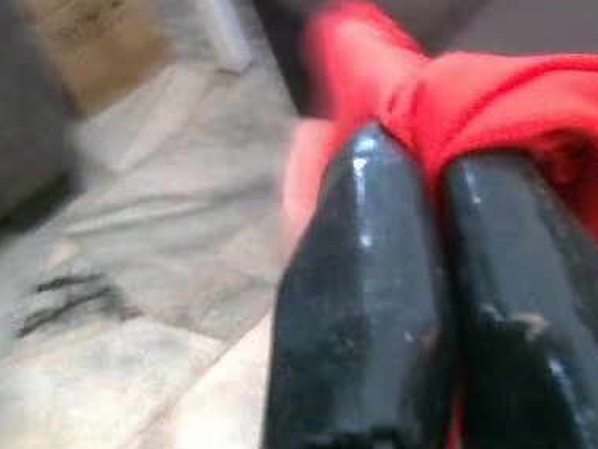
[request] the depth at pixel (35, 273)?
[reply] 107.3 centimetres
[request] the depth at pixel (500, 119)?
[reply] 6.8 centimetres
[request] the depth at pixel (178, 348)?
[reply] 93.4 centimetres
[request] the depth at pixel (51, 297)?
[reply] 103.8 centimetres
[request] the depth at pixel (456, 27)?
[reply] 56.8 centimetres
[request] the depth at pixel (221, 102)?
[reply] 121.3 centimetres
